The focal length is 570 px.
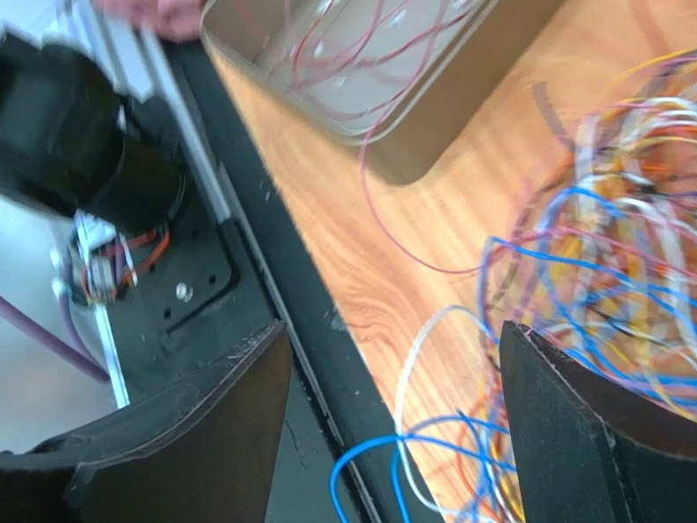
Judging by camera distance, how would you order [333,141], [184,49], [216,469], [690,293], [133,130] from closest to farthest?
[216,469] < [690,293] < [333,141] < [133,130] < [184,49]

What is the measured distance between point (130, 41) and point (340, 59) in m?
0.237

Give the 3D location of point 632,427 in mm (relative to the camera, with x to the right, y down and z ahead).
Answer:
(39, 23, 73)

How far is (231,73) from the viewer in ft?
1.482

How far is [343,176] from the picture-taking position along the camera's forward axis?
1.205 feet

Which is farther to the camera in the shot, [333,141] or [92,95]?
[333,141]

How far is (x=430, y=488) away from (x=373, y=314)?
0.325 ft

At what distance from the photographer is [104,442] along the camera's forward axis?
0.074 meters

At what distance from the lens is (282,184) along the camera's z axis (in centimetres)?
39.0

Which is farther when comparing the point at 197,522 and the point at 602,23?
the point at 602,23

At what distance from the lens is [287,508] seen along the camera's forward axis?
12.27 inches

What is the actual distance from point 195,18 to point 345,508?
15.17 inches

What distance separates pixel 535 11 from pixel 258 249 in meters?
0.226

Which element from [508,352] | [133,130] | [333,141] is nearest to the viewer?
[508,352]

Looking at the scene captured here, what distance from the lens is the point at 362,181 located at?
359 millimetres

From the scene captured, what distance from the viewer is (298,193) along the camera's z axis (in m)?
0.380

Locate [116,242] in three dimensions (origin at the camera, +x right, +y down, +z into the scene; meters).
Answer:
(-0.174, -0.014, 0.441)

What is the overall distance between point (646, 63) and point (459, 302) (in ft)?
0.539

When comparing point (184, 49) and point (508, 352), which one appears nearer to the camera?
point (508, 352)

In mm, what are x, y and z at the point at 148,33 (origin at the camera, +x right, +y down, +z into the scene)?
(-176, -202, 517)

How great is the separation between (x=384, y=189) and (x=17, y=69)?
20.4cm

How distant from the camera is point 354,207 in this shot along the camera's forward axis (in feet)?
1.168

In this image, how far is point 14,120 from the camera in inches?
11.93
